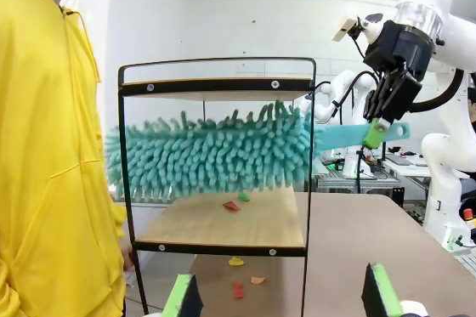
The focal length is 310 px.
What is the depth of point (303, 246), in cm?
33.5
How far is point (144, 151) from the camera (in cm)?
33.3
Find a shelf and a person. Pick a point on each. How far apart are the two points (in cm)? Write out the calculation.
Shelf: at (223, 222), depth ≈ 39.9 cm
Person: at (44, 188), depth ≈ 37.7 cm
Offset in the image plane ≈ 27.6 cm
Depth offset = 39.9 - 37.7 = 2.2 cm
Distance = √(offset in the image plane² + depth offset²) = √(27.6² + 2.2²) = 27.7 cm
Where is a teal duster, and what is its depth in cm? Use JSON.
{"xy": [210, 154], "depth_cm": 33.0}
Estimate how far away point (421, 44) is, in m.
0.33
